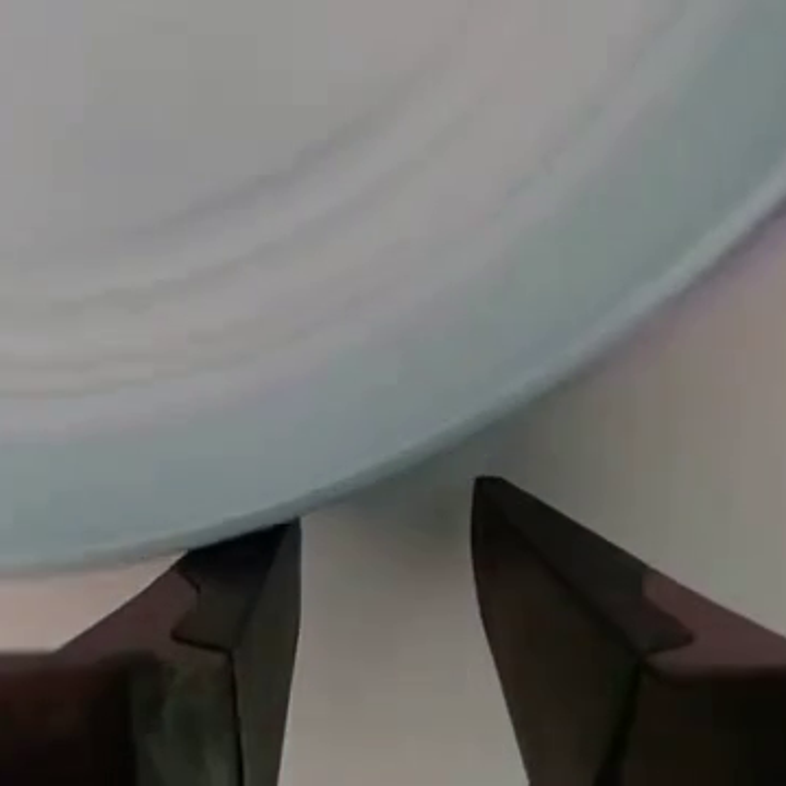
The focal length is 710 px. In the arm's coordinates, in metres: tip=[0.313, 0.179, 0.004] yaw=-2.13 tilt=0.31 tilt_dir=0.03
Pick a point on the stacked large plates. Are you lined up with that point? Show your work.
Stacked large plates: pixel (282, 507)
Going straight down, the gripper lands at: (404, 493)
Gap right in the picture: about -0.012 m
Gap up in the picture: about 0.006 m
Picture right, in the arm's axes = (cos(yaw), sin(yaw)) = (cos(-2.13), sin(-2.13)) = (-0.531, -0.848)
Picture up, in the arm's axes = (-sin(yaw), cos(yaw)) = (0.848, -0.531)
Move = gap right * picture right + gap up * picture up = -0.012 * (-0.531, -0.848) + 0.006 * (0.848, -0.531) = (0.011, 0.007) m
New position = tip + move = (0.313, 0.179) + (0.011, 0.007) = (0.324, 0.186) m
Distance to move = sqrt(0.011^2 + 0.007^2) = 0.013 m
Lined up (within 0.02 m)? 0.013 < 0.02, so yes
